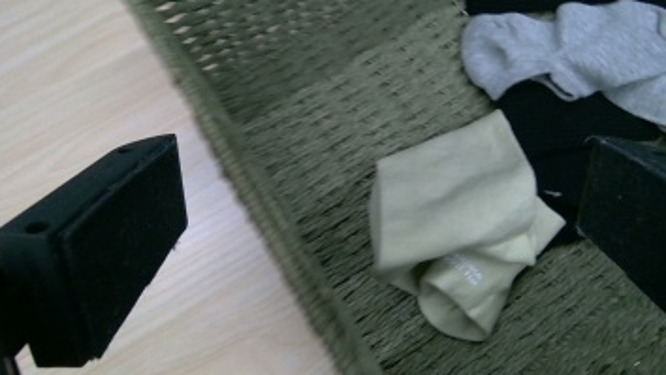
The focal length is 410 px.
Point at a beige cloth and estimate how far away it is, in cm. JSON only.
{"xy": [463, 223], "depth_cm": 21.5}
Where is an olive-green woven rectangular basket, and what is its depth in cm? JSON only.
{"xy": [301, 19], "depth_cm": 28.3}
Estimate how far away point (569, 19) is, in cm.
27.8
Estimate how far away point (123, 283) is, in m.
0.071
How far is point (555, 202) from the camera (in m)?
0.238
